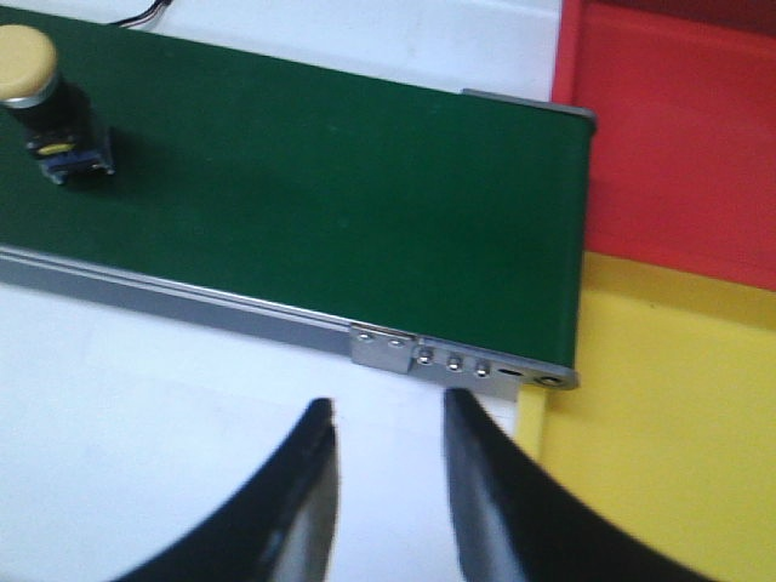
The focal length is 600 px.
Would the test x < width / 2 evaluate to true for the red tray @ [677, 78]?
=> no
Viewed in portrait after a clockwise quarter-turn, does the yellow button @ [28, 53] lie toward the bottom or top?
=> top
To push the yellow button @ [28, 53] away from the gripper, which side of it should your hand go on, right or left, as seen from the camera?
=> right
